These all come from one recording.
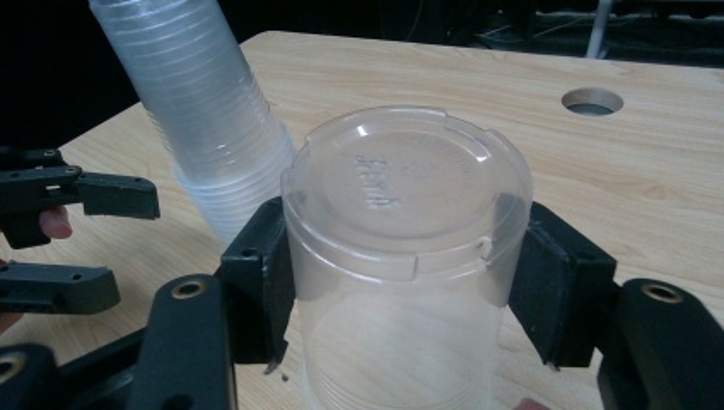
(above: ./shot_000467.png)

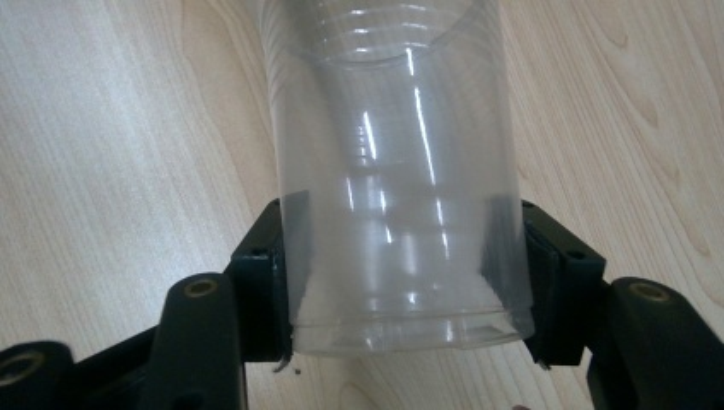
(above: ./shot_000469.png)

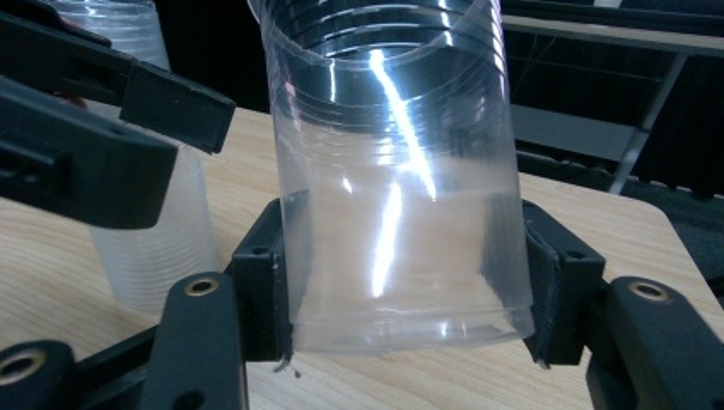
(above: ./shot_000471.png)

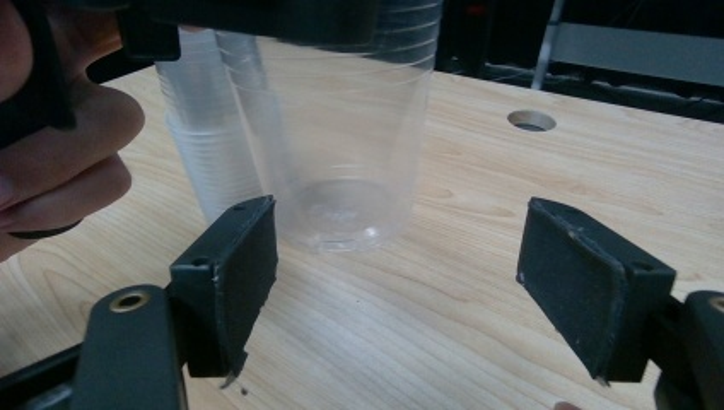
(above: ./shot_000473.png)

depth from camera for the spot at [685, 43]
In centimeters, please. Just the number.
127.7

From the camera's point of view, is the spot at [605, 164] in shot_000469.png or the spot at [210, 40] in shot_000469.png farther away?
spot at [605, 164] in shot_000469.png

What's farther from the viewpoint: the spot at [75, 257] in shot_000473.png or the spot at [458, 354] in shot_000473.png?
spot at [75, 257] in shot_000473.png

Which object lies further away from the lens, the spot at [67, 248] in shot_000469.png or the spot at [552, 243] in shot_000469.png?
spot at [67, 248] in shot_000469.png

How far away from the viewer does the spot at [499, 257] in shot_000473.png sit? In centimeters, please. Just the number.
25.3

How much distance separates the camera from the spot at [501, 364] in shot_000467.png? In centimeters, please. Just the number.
19.3

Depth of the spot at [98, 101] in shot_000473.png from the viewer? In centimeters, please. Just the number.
12.3

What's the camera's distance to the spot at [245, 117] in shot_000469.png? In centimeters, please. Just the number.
17.6

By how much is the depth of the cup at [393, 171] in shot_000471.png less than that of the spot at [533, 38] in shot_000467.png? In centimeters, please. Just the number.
164.7

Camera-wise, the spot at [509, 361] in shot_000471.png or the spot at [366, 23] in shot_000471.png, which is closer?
spot at [366, 23] in shot_000471.png

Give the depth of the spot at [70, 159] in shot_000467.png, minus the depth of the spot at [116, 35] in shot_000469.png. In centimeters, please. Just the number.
28.1

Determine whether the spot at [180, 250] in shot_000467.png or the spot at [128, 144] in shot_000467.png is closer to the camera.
spot at [180, 250] in shot_000467.png

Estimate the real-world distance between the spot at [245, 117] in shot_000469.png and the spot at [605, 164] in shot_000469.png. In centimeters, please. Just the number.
19.9

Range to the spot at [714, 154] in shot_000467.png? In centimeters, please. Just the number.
26.7

